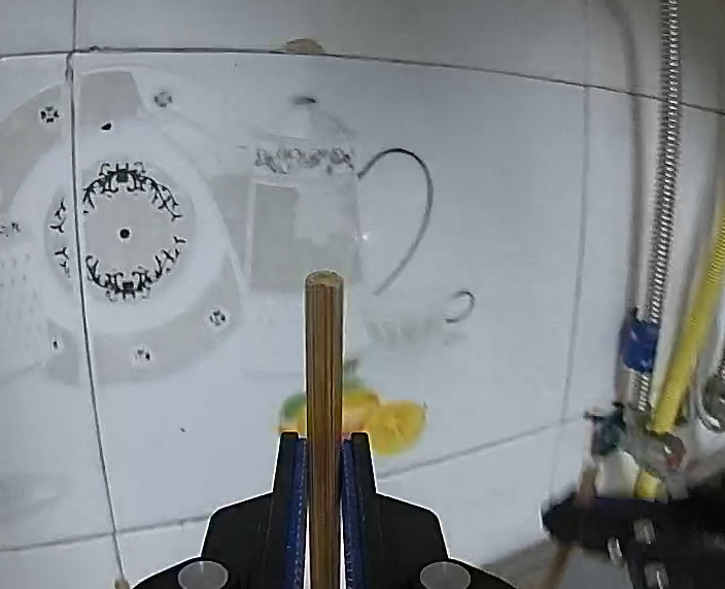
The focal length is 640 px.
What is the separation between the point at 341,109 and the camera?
0.327 meters

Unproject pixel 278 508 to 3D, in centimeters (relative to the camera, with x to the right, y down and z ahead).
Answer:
(-1.3, 3.4, 9.6)

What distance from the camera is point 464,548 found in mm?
450

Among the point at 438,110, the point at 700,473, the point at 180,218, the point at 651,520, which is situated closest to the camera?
the point at 651,520

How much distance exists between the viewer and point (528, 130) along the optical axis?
1.287 ft

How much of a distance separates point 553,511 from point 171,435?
0.648 ft

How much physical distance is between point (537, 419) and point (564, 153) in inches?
7.57

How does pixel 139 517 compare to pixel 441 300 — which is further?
pixel 441 300

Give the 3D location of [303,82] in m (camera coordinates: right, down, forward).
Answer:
(-0.030, -0.109, 0.313)

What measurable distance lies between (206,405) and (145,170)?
126mm

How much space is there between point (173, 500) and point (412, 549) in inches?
10.82

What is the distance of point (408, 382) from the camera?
38.7 cm

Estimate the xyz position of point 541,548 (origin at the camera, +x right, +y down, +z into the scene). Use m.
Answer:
(0.151, 0.210, 0.485)

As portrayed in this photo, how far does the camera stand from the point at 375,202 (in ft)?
1.144

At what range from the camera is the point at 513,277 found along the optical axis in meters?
0.410

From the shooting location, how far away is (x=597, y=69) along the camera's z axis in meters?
0.413

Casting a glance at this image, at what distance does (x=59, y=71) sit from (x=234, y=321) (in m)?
0.153

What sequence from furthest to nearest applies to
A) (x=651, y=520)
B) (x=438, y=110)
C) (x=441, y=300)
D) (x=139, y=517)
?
1. (x=441, y=300)
2. (x=438, y=110)
3. (x=139, y=517)
4. (x=651, y=520)

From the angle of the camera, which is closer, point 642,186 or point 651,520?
point 651,520

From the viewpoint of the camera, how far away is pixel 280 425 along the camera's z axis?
0.350 meters

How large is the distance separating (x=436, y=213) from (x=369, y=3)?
127 mm

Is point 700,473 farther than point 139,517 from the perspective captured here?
Yes

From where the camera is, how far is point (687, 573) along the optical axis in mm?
159
